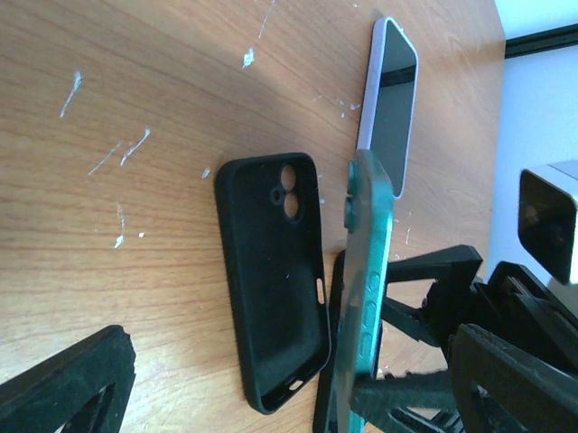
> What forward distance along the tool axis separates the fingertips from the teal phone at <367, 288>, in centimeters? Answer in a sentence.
The approach-axis offset between the TCP and the teal phone at <367, 288> is 3.0 centimeters.
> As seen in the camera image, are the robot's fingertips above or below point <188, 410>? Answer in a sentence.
The robot's fingertips appear above point <188, 410> in the camera image.
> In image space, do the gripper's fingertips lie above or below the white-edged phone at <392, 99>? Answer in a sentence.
The gripper's fingertips appear below the white-edged phone at <392, 99> in the shot.
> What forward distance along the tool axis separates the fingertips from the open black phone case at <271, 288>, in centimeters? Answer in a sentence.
The approach-axis offset between the TCP and the open black phone case at <271, 288> is 10.5 centimeters.
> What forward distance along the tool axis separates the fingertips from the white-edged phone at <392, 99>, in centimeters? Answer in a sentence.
The approach-axis offset between the TCP and the white-edged phone at <392, 99> is 25.4 centimeters.
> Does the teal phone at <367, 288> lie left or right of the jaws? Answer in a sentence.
Horizontally, the teal phone at <367, 288> is offset from the gripper to the right.
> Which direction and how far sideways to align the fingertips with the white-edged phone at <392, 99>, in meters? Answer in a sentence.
For the fingers to line up with the white-edged phone at <392, 99>, the hand should shift 0.089 meters right.
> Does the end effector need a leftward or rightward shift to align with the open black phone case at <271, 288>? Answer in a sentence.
To grasp the open black phone case at <271, 288>, the jaws have to slide left.
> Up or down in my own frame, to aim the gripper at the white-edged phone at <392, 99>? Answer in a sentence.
In the gripper frame, the vertical direction toward the white-edged phone at <392, 99> is up.
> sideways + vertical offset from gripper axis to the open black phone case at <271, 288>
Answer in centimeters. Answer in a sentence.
The sideways and vertical offset from the gripper's axis to the open black phone case at <271, 288> is 1.2 centimeters left and 5.7 centimeters down.
